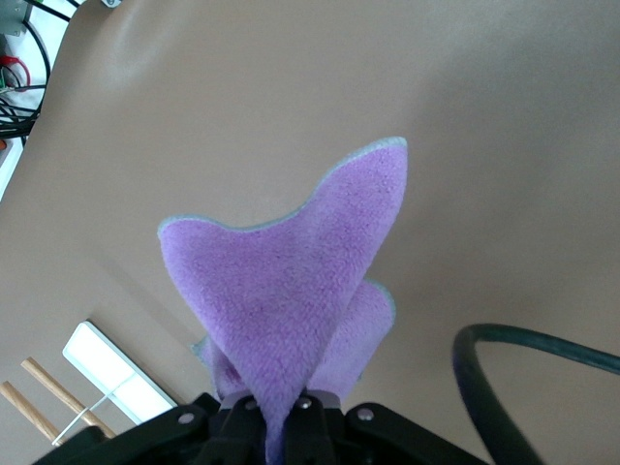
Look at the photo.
- Checking: how far is the point at <487, 442> from my camera right now?
1) 40.5 cm 2) 5.9 cm 3) 21.4 cm 4) 11.3 cm
- 4
- camera to the point at <488, 271> distance pls
1) 22.3 cm 2) 42.8 cm 3) 82.5 cm 4) 158.7 cm
- 2
- If I'm looking through this camera, how far away is the point at <244, 192>?
1) 101.7 cm 2) 209.8 cm 3) 49.3 cm
- 3
- Say the depth of the point at <418, 314>.
1) 24.4 cm 2) 46.8 cm
- 2
